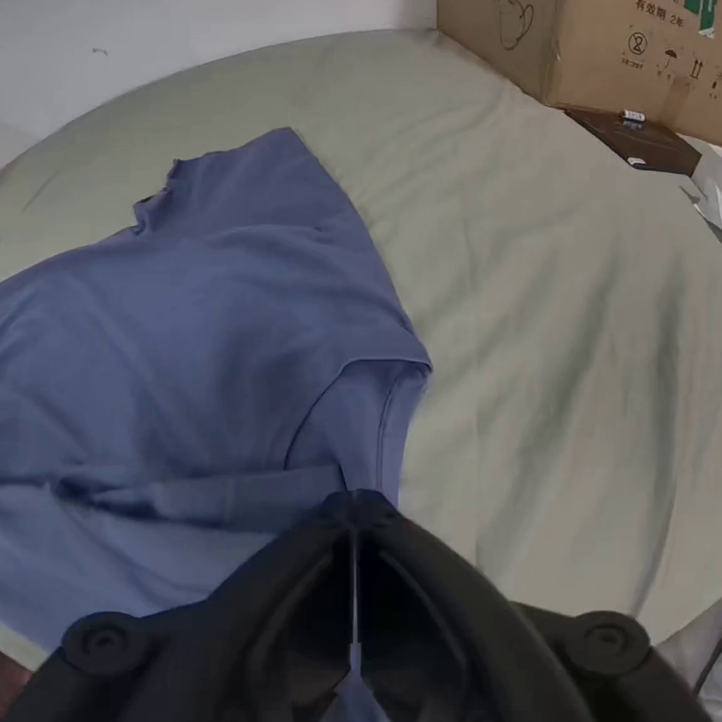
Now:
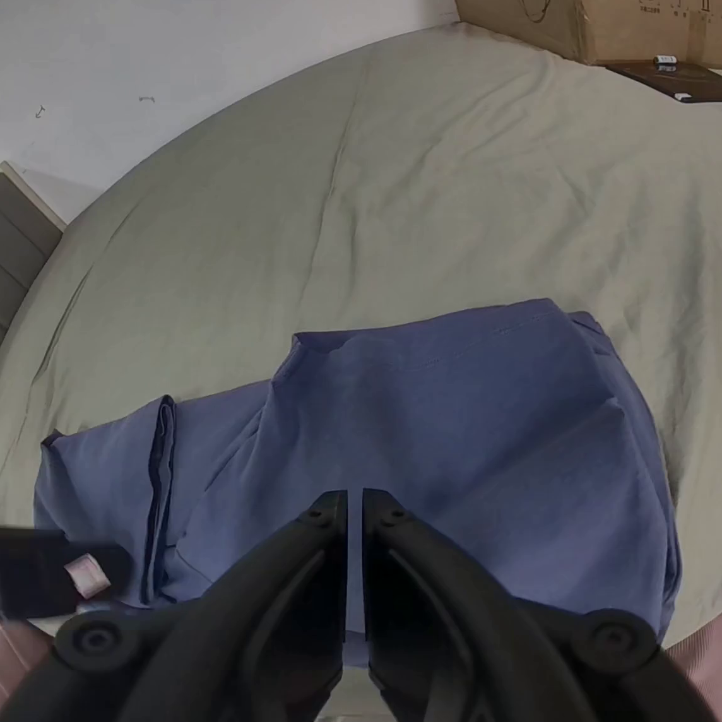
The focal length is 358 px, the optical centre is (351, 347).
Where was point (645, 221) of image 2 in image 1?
[539, 305]
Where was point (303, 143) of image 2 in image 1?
[224, 138]
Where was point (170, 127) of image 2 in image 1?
[118, 83]
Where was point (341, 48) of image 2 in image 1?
[307, 32]
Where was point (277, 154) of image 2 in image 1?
[197, 146]
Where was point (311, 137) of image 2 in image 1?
[234, 133]
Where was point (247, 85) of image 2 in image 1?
[203, 53]
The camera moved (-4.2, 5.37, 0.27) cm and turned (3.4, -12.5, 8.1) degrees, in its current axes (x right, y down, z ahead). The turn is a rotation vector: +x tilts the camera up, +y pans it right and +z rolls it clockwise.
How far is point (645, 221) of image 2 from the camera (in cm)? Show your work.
Match in image 1: (539, 305)
Lens distortion: too large to triangulate
Estimated depth ≈ 19.3 cm
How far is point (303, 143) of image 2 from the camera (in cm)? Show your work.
Match in image 1: (224, 138)
Lens distortion: too large to triangulate
Estimated depth ≈ 43.6 cm
